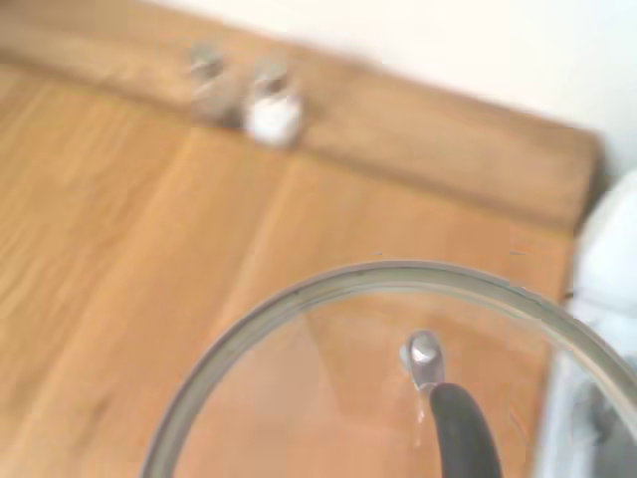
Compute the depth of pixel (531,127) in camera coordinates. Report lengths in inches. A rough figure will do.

22 in

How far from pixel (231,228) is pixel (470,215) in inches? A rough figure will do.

8 in

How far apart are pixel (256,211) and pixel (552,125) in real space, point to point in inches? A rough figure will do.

12 in

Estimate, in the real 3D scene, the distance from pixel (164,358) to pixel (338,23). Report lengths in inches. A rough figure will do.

14 in

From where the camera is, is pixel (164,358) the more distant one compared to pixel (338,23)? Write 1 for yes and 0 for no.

0

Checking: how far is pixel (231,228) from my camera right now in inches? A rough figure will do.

20 in

